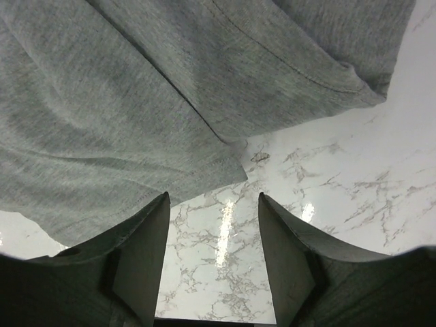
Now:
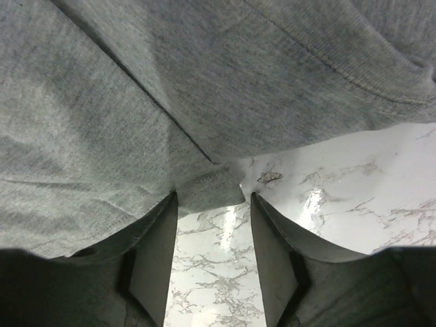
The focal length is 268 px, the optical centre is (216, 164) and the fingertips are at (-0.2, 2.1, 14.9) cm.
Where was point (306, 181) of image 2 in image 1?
[287, 160]
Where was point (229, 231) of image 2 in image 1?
[229, 206]
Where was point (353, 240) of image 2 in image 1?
[329, 211]
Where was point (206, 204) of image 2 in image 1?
[218, 183]
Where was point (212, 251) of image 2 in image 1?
[215, 226]
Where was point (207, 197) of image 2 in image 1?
[218, 177]
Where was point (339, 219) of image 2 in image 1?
[316, 192]
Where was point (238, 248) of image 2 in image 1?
[237, 222]
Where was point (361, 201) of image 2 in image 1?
[331, 176]
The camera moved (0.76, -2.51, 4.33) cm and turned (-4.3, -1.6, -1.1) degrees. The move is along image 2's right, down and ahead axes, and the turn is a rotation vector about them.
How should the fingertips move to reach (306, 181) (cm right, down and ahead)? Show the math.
In image 1: (287, 160)
Lens distortion: small
Corrected for the turn = (287, 160) rotated by (4.3, 1.6, 1.1) degrees = (296, 141)
Disparity in y = 141 - 181 = -40 px
Pixels from centre = 141 - 164 = -23 px
Depth = (focal length · move down - pixels from centre · move ahead) / disparity = (268 · (-2.51) - (-23) · 4.33) / (-40) = (-672.68 - (-99.59)) / (-40) = -573.09 / (-40) = 14.3 cm
Right of the camera = (x - centre x) · depth / focal length = (306 - 216) · 14.3 / 268 = 4.8 cm
Down from the camera = (y - centre y) · depth / focal length = (181 - 164) · 14.3 / 268 = 0.9 cm
Offset = (right, down, depth) - fingertips = (4.8, 0.9, 14.3) - (-0.2, 2.1, 14.9) = (5.0, -1.2, -0.6) cm
Is that point where the fingertips would close? maybe
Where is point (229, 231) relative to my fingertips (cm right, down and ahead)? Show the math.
In image 1: (229, 206)
Lens distortion: small
Corrected for the turn = (229, 206) rotated by (4.3, 1.6, 1.1) degrees = (236, 186)
Disparity in y = 186 - 231 = -45 px
Pixels from centre = 186 - 164 = 22 px
Depth = (focal length · move down - pixels from centre · move ahead) / disparity = (268 · (-2.51) - 22 · 4.33) / (-45) = (-672.68 - 95.26) / (-45) = -767.94 / (-45) = 17.1 cm
Right of the camera = (x - centre x) · depth / focal length = (229 - 216) · 17.1 / 268 = 0.8 cm
Down from the camera = (y - centre y) · depth / focal length = (231 - 164) · 17.1 / 268 = 4.3 cm
Offset = (right, down, depth) - fingertips = (0.8, 4.3, 17.1) - (-0.2, 2.1, 14.9) = (1.0, 2.2, 2.2) cm
Is that point where the fingertips would close? no
